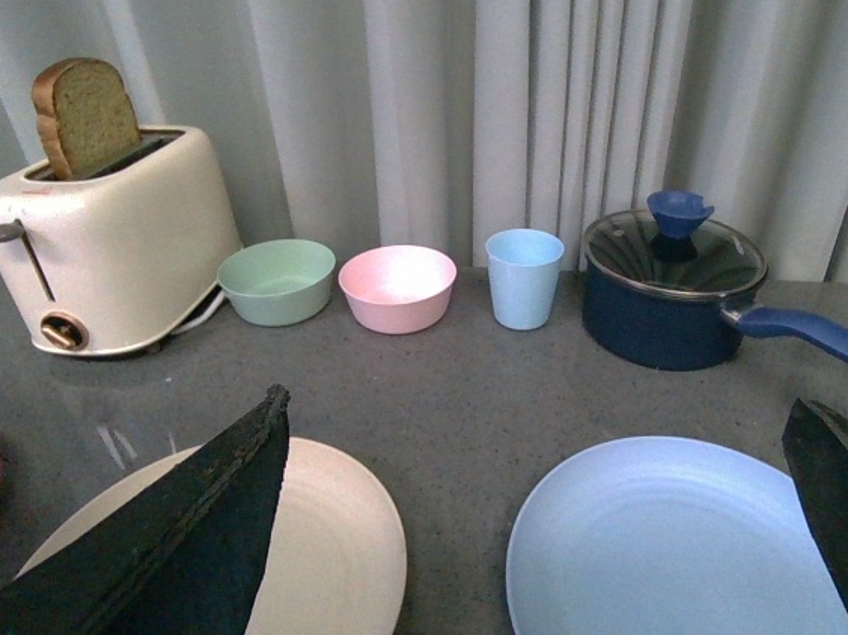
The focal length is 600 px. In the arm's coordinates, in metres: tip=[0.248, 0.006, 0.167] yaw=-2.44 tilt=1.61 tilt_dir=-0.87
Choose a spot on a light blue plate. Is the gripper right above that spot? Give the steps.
Light blue plate: pixel (648, 536)
Going straight down, the gripper lands: below the picture
Gap right in the picture: about 0.093 m
Gap up in the picture: about 0.187 m
Picture right, in the arm's axes = (cos(yaw), sin(yaw)) = (cos(-2.44), sin(-2.44)) = (-0.764, -0.645)
Picture up, in the arm's axes = (-sin(yaw), cos(yaw)) = (0.645, -0.764)
Move = gap right * picture right + gap up * picture up = 0.093 * (-0.764, -0.645) + 0.187 * (0.645, -0.764) = (0.050, -0.203) m
Target = tip + move = (0.248, 0.006) + (0.050, -0.203) = (0.298, -0.197) m
Length of the move = sqrt(0.050^2 + (-0.203)^2) = 0.209 m
Lined up (within 0.02 m)? 0.209 >= 0.02, so no
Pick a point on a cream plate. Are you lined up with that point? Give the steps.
Cream plate: pixel (336, 556)
Going straight down, the gripper lands: below the picture
Gap right in the picture: about -0.103 m
Gap up in the picture: about 0.166 m
Picture right, in the arm's axes = (cos(yaw), sin(yaw)) = (cos(-2.44), sin(-2.44)) = (-0.764, -0.645)
Picture up, in the arm's axes = (-sin(yaw), cos(yaw)) = (0.645, -0.764)
Move = gap right * picture right + gap up * picture up = -0.103 * (-0.764, -0.645) + 0.166 * (0.645, -0.764) = (0.186, -0.060) m
Target = tip + move = (0.248, 0.006) + (0.186, -0.060) = (0.434, -0.054) m
Length of the move = sqrt(0.186^2 + (-0.060)^2) = 0.195 m
Lined up (within 0.02 m)? 0.195 >= 0.02, so no
